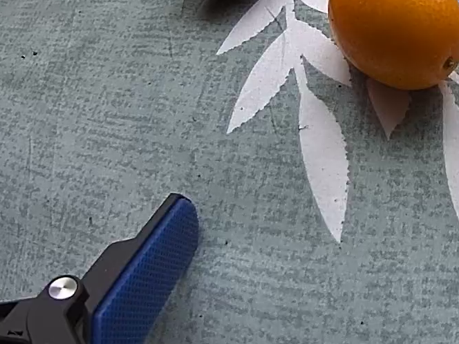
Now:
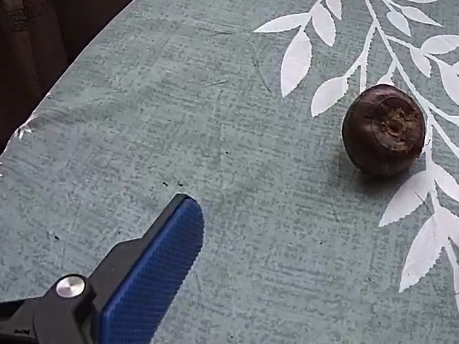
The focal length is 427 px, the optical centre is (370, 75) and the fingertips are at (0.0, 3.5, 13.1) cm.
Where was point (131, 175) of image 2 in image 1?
[0, 59]
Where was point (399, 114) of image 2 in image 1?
out of view
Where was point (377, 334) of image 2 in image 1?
[195, 191]
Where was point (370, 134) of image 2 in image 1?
out of view
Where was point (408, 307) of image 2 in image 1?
[237, 151]
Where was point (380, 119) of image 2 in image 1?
out of view
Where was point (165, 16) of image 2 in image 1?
out of view
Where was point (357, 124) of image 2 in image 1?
out of view
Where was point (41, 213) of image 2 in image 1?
out of view
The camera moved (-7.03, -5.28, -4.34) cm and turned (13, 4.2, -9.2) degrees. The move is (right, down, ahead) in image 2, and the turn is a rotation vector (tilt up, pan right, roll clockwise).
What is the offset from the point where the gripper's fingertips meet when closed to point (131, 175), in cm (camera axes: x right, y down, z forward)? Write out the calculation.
In image 1: (0, 59)
Lens distortion: too large to triangulate
Depth by eye ≈ 17.6 cm
Right of the camera ≈ -11.4 cm
Down from the camera ≈ 4.8 cm
From the fingertips = (right, down, depth) - fingertips = (-11.4, 4.8, 17.6) - (0.0, 3.5, 13.1) = (-11.4, 1.3, 4.5) cm
Between the fingers? no
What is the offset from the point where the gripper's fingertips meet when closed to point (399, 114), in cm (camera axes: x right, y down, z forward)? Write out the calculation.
In image 1: out of view, so can't triangulate
Depth by eye ≈ 20.2 cm
Right of the camera = (x - centre x) × depth / focal length = (399 - 370) × 20.2 / 427 = 1.4 cm
Down from the camera = (y - centre y) × depth / focal length = (114 - 75) × 20.2 / 427 = 1.8 cm
From the fingertips = (right, down, depth) - fingertips = (1.4, 1.8, 20.2) - (0.0, 3.5, 13.1) = (1.4, -1.7, 7.1) cm
Between the fingers? no
